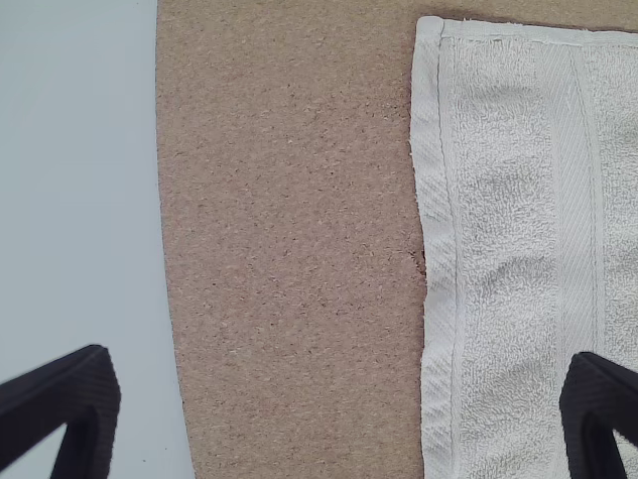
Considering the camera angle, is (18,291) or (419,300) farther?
(18,291)

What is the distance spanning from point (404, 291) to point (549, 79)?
0.123 m

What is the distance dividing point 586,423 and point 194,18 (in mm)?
254

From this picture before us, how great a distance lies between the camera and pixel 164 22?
261 mm

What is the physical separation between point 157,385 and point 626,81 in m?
0.278

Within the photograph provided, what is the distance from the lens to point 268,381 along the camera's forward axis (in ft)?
0.797

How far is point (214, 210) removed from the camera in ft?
0.824

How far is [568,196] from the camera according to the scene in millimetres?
231

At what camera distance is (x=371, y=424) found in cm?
23.6

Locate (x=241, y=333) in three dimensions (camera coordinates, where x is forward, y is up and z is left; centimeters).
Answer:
(24.6, -4.2, 3.5)

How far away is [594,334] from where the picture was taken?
0.743 feet

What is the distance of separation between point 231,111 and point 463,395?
0.168 metres

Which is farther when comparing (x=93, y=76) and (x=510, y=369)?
(x=93, y=76)

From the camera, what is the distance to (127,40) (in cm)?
26.4

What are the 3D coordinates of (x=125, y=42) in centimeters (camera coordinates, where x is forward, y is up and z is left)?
(26.4, 10.6, 10.5)

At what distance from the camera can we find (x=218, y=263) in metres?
0.249

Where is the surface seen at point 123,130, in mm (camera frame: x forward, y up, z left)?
(261, 55, 99)

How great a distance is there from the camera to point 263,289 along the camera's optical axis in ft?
0.806

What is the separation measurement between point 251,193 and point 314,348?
7.5 cm

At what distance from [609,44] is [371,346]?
0.193 m
